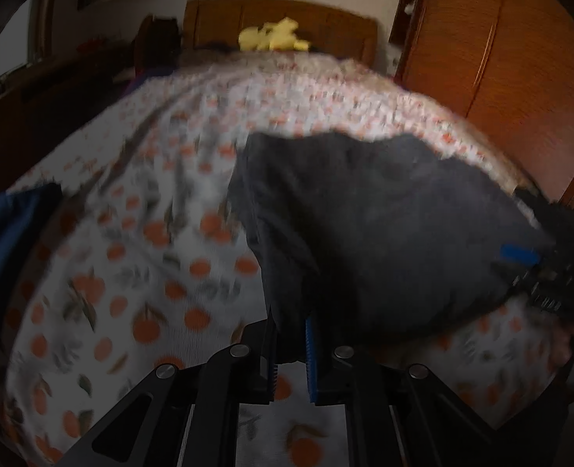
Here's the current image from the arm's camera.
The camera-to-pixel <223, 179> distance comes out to 29.2 cm.
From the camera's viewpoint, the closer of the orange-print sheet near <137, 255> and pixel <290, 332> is pixel <290, 332>.
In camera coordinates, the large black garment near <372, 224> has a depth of 20.6 cm.
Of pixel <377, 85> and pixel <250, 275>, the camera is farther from pixel <377, 85>.
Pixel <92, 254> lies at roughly 18.1 cm from the camera.
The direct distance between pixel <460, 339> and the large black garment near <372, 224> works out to 14.0 cm.
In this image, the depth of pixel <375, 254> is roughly 18.0 cm.
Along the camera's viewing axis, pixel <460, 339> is 16.2 cm out.
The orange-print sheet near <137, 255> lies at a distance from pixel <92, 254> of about 5.6 cm.
